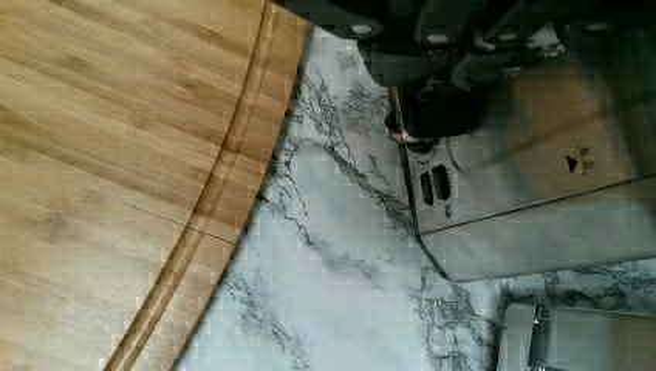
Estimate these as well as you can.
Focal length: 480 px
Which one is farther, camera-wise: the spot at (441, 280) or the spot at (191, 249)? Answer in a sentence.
Of the spot at (441, 280) and the spot at (191, 249), the camera is farther from the spot at (441, 280).

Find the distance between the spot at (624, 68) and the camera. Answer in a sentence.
The z-distance from the camera to the spot at (624, 68) is 13.4 centimeters.

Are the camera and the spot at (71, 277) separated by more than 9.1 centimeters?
yep

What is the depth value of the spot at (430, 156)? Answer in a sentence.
The camera sees the spot at (430, 156) at a depth of 23.2 centimeters.

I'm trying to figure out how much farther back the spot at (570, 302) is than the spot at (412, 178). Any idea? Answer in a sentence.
The spot at (570, 302) is more remote from the camera than the spot at (412, 178) by 4.2 centimeters.

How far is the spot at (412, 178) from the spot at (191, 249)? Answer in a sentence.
Measured point to point, the spot at (412, 178) and the spot at (191, 249) are 11.8 centimeters apart.

